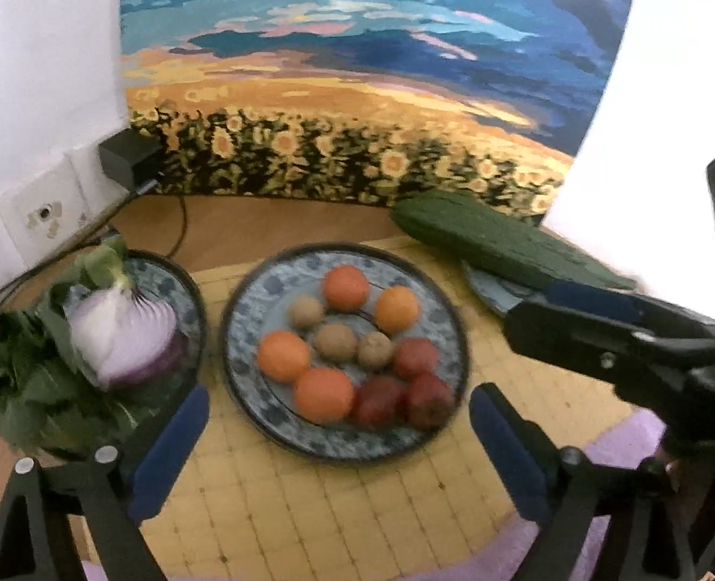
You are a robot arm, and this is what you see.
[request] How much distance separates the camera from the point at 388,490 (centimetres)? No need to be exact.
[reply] Around 18 centimetres.
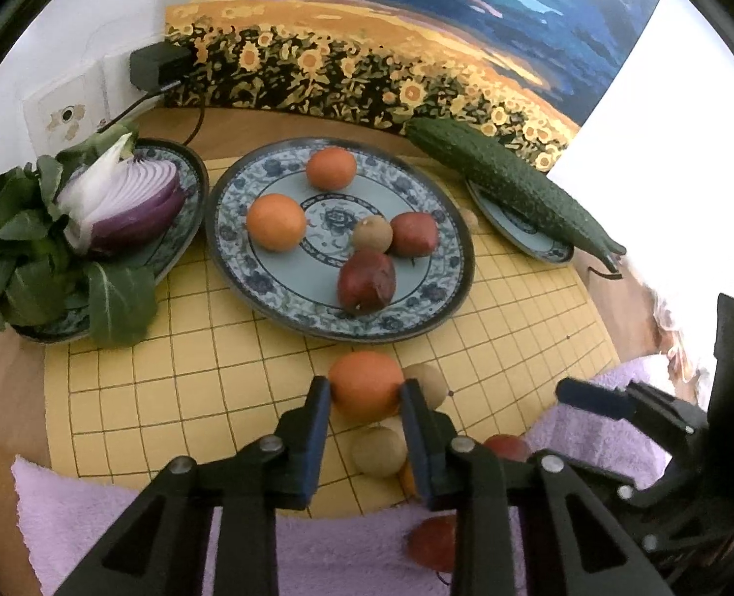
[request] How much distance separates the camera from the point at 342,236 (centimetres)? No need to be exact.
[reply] Around 19 centimetres.
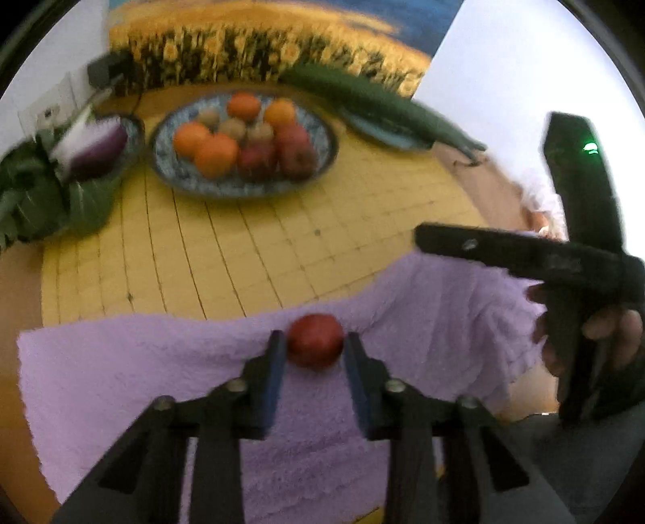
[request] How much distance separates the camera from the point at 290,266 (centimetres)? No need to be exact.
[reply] Around 17 centimetres.
